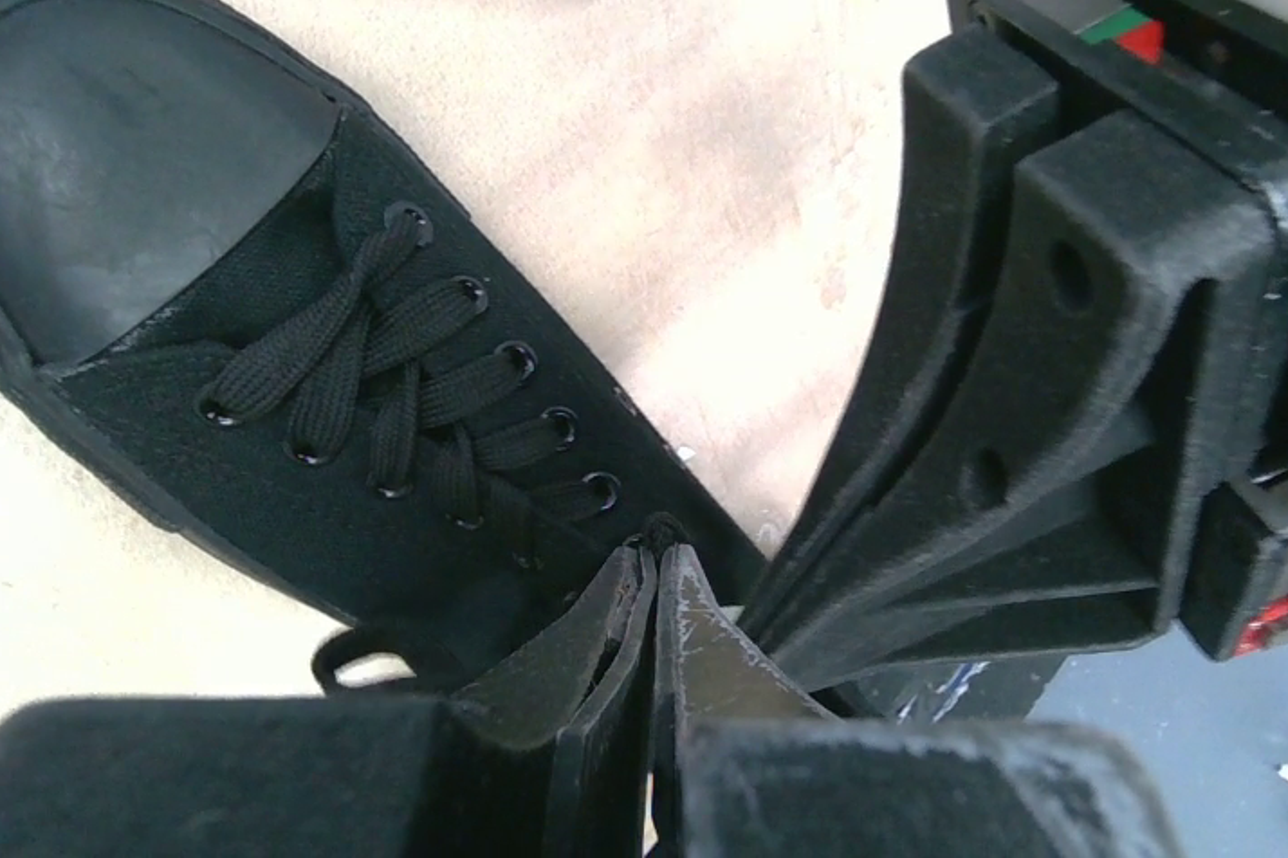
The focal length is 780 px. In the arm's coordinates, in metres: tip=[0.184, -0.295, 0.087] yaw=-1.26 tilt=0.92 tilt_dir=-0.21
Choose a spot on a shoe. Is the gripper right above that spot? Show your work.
Shoe: pixel (239, 303)
Going straight down, the gripper lands at: (517, 507)
Error right in the image ≈ -0.067 m
Error up in the image ≈ 0.048 m
Image right, in the arm's axes = (cos(yaw), sin(yaw)) = (cos(-1.26), sin(-1.26)) = (0.306, -0.952)
Image up, in the arm's axes = (-sin(yaw), cos(yaw)) = (0.952, 0.306)
Move = error right × image right + error up × image up = -0.067 × (0.306, -0.952) + 0.048 × (0.952, 0.306) = (0.025, 0.078) m
Target = tip + move = (0.184, -0.295) + (0.025, 0.078) = (0.209, -0.217) m
Distance to move = √(0.025² + 0.078²) = 0.082 m
Lined up (within 0.02 m)? 0.082 ≥ 0.02, so no
